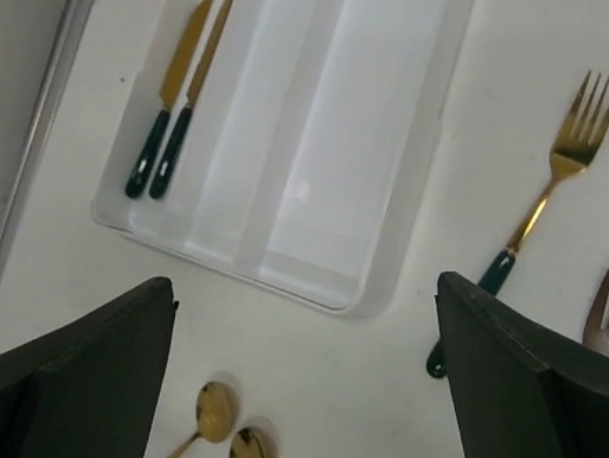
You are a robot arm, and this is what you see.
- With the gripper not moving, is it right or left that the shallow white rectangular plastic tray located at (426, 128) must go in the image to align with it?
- Left
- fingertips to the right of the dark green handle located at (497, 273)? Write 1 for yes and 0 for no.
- 0
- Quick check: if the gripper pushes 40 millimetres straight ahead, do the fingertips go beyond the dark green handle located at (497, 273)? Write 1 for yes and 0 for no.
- 0
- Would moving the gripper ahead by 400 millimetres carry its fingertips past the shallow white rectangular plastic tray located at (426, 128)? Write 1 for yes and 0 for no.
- 1
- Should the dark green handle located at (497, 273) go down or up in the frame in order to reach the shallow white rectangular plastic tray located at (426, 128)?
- Up
